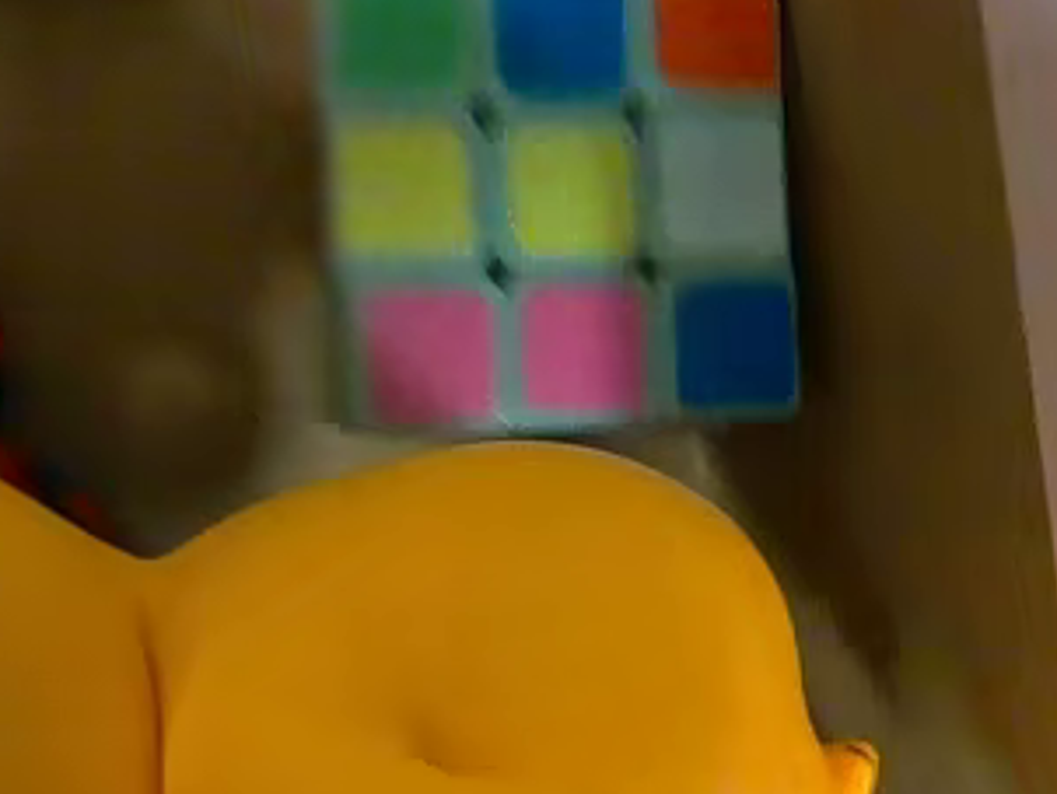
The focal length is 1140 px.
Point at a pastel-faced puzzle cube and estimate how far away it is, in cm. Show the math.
Position in the image: (547, 78)
Edge pixels: (326, 199), (781, 172)
Apparent size = sqrt((781 - 326)^2 + (199 - 172)^2) = 456 px
Real size: about 5.4 cm
Depth = focal length * real size / apparent size = 1140 * 5.4 / 456 = 13.5 cm
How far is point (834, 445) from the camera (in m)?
0.145
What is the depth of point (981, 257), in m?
0.106
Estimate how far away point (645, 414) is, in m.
0.135
